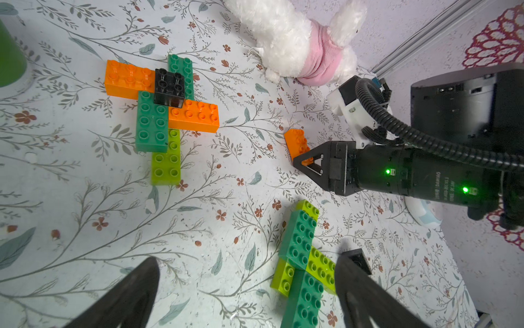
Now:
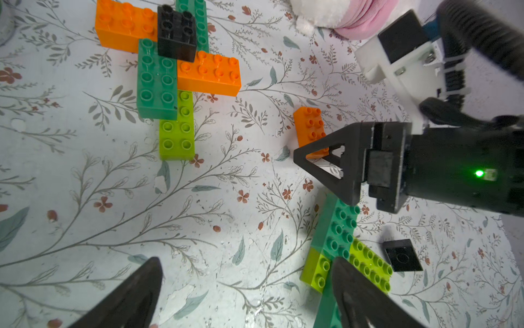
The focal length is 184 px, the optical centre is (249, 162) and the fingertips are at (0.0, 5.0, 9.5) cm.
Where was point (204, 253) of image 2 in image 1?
[187, 265]
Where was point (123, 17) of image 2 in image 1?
[127, 75]
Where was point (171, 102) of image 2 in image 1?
[163, 140]
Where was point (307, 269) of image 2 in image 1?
[276, 277]
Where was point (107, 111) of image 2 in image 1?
[107, 145]
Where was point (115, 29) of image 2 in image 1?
[120, 84]
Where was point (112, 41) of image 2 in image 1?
[116, 92]
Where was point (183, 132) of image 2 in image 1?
[172, 162]
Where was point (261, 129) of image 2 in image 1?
[237, 158]
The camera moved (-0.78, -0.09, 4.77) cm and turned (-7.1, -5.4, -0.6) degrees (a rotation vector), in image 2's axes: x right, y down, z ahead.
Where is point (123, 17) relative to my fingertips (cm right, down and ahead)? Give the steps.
In image 1: (127, 75)
Lens distortion: small
Corrected for the turn = (127, 75) rotated by (7.1, 5.4, 0.6) degrees = (144, 50)
Shift in y = 50 - 17 = 33 px
Pixels from centre = 50 - 162 = -112 px
Depth = (focal length * move down - pixels from centre * move ahead) / shift = (184 * (-0.09) - (-112) * 4.77) / 33 = (-16.56 - (-534.24)) / 33 = 517.68 / 33 = 15.7 cm
Right of the camera ~ -10.8 cm
Down from the camera ~ -11.6 cm
Offset = (right, down, depth) - fingertips = (-10.8, -11.6, 15.7) - (0.0, 5.0, 9.5) = (-10.8, -16.6, 6.2) cm
Between the fingers? no
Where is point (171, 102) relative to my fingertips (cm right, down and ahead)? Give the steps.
In image 1: (163, 140)
Lens distortion: small, but non-square pixels can throw off triangulation
Estimated depth ~ 16.0 cm
Right of the camera ~ -6.8 cm
Down from the camera ~ -4.9 cm
Offset = (right, down, depth) - fingertips = (-6.8, -4.9, 16.0) - (0.0, 5.0, 9.5) = (-6.8, -9.9, 6.5) cm
Between the fingers? no
